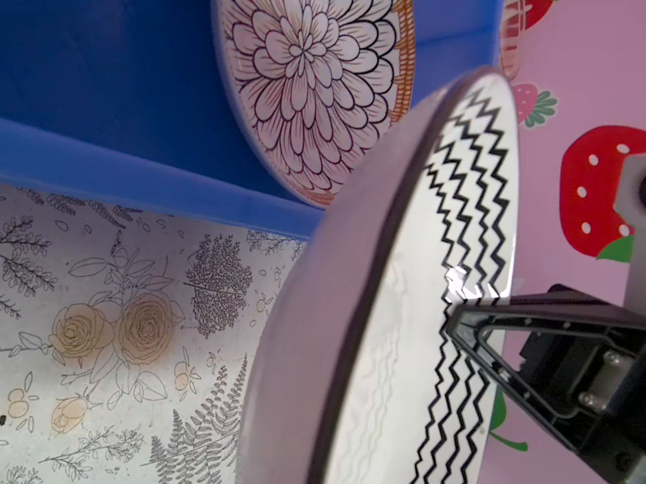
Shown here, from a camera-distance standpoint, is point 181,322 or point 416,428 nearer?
point 416,428

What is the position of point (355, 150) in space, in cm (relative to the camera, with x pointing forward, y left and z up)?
(34.4, -2.0, 6.4)

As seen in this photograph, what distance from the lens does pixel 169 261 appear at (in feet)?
0.77

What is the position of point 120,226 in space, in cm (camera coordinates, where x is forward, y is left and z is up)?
(20.8, 10.7, 0.8)

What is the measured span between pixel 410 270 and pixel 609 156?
2.188ft

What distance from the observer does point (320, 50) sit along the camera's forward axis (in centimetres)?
32.0

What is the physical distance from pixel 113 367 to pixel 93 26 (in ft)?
0.53

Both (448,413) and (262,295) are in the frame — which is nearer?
(448,413)

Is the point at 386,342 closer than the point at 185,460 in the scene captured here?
Yes

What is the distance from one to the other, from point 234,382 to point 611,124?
2.287 feet

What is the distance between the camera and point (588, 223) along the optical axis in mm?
742

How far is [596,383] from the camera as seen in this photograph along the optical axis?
232 millimetres

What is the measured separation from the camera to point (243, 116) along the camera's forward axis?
22.4cm

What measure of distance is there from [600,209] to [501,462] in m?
0.39

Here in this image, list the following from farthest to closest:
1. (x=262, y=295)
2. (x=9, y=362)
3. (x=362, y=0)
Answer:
(x=362, y=0) > (x=262, y=295) > (x=9, y=362)

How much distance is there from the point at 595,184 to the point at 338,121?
551mm

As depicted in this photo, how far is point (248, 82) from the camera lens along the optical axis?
10.37 inches

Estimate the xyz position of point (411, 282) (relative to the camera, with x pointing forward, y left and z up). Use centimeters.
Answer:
(19.8, -3.6, -1.7)

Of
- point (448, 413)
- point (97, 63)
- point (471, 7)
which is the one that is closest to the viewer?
point (97, 63)

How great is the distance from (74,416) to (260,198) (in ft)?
0.48

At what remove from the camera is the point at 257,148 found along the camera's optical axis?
0.774 feet

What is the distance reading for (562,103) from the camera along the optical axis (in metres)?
0.78

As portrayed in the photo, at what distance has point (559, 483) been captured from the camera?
0.71 metres
